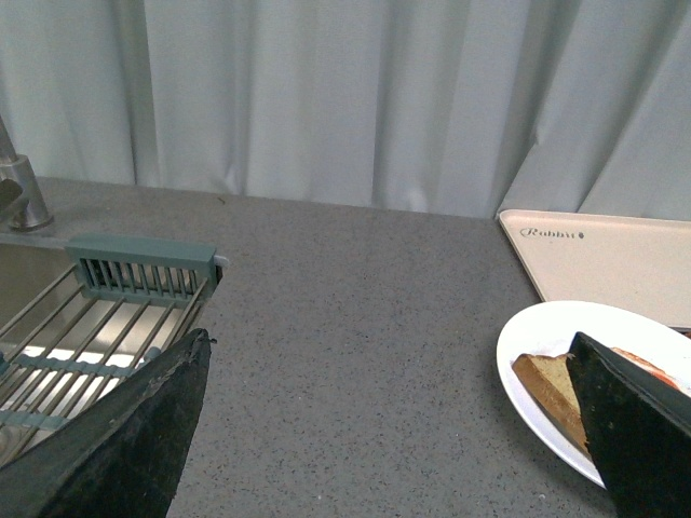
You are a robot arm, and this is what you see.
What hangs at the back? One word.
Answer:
Curtain
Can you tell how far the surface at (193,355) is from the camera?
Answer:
roughly 8.9 centimeters
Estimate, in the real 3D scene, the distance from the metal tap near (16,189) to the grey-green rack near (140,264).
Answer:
roughly 21.2 centimeters
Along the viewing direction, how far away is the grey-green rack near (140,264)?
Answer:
roughly 52.5 centimeters
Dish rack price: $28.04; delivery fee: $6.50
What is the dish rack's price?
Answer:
$28.04
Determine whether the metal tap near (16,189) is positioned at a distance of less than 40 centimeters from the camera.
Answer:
nope
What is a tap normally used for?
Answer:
running water
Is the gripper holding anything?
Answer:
No, the gripper isn't holding anything between its jaws.
